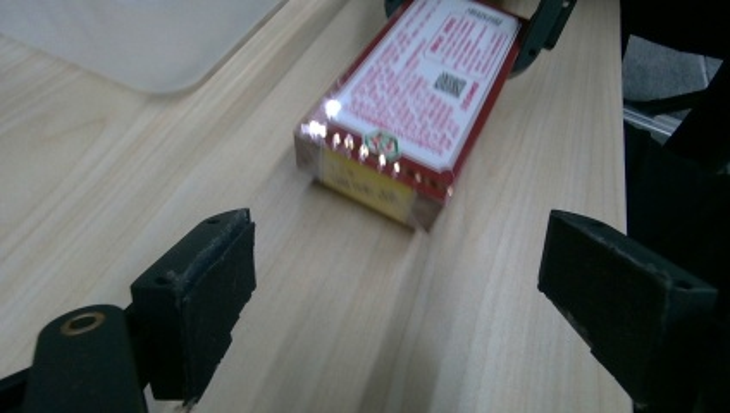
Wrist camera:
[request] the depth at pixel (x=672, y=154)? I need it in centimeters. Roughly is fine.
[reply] 33 centimeters
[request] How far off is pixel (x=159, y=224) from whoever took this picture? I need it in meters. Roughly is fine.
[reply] 0.14 meters
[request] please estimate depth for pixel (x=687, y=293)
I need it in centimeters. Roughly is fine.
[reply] 6 centimeters
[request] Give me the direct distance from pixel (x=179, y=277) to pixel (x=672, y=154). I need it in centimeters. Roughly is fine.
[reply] 41 centimeters
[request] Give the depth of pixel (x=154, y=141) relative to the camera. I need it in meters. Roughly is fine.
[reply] 0.16 meters
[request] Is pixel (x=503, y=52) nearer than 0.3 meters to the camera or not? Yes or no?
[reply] yes
